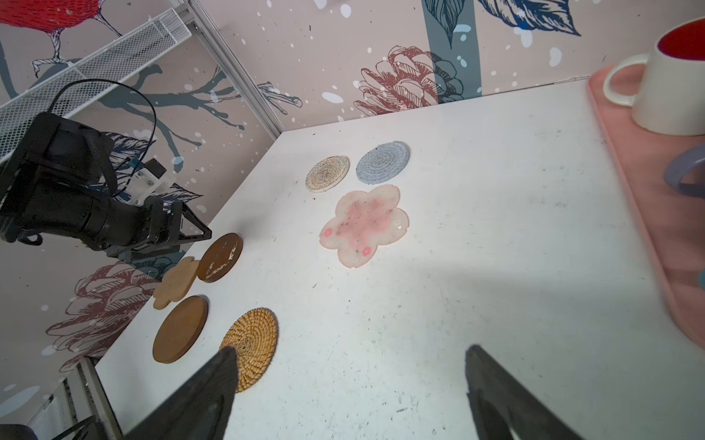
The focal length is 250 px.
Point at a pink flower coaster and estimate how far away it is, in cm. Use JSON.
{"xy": [368, 223], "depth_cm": 40.1}
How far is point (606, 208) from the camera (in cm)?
26.5
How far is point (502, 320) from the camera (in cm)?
24.6
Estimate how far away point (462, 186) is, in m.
0.366
